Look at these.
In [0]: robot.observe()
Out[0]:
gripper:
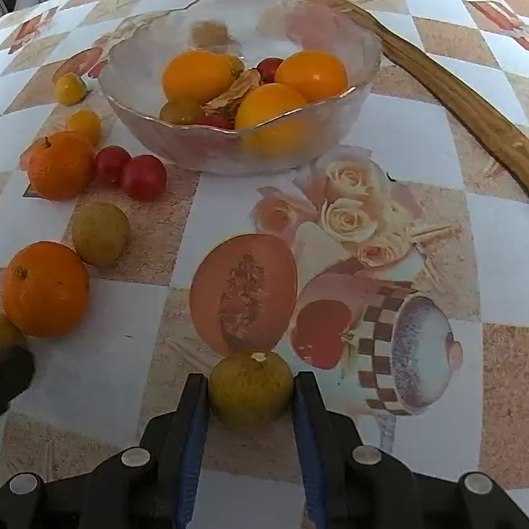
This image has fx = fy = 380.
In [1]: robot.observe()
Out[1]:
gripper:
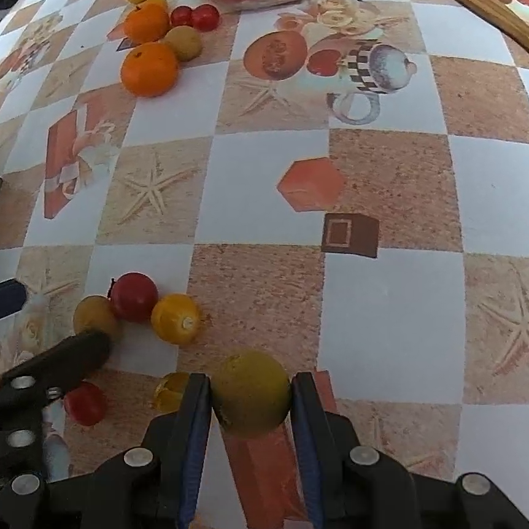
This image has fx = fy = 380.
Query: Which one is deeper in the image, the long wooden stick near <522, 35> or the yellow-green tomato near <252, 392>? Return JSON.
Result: {"estimate": "long wooden stick"}
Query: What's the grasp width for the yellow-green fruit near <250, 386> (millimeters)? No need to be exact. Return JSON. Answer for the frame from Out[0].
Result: {"estimate_mm": 24}
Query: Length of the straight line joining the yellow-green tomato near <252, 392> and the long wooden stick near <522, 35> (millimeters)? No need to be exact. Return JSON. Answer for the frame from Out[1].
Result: {"estimate_mm": 273}
